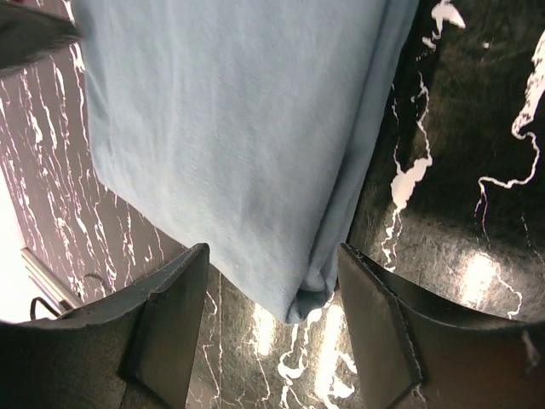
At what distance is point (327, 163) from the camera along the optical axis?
0.139 metres

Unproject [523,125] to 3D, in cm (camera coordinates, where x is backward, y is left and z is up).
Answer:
(-12.3, -9.3, 3.1)

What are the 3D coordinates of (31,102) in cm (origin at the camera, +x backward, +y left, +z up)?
(-41.9, 31.0, 13.4)

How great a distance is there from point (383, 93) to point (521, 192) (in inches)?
2.68

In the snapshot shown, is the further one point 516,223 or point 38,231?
point 38,231

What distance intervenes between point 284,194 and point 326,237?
1.12 inches

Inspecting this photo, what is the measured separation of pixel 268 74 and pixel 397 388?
126 mm

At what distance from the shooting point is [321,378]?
0.240 meters

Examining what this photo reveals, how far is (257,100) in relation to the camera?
0.503 ft

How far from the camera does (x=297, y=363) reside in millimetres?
252

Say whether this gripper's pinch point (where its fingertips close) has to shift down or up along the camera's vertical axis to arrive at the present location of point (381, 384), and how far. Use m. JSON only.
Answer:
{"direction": "down", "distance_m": 0.029}

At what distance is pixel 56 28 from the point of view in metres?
0.221

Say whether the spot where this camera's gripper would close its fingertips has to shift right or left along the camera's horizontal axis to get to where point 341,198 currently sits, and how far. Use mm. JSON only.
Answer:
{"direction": "right", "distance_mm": 32}

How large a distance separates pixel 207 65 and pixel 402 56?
0.092 m

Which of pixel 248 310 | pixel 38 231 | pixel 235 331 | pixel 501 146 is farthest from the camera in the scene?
pixel 38 231

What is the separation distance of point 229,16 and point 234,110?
0.137 feet

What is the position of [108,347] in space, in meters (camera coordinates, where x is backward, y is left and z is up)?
(-0.061, 0.031, -0.026)

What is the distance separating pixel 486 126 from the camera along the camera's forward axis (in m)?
0.131

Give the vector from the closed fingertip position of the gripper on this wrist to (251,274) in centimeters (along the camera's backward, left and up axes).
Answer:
(-3.8, 1.2, -1.8)

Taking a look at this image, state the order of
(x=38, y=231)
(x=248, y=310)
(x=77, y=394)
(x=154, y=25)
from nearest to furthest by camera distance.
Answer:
(x=77, y=394)
(x=154, y=25)
(x=248, y=310)
(x=38, y=231)

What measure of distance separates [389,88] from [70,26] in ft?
0.713

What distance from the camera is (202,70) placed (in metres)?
0.168

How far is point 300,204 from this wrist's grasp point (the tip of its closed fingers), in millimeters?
25

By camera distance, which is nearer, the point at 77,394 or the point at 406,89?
the point at 77,394

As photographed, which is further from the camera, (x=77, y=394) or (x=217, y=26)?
(x=217, y=26)

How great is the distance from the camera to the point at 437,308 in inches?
3.05

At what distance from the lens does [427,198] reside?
0.154 metres
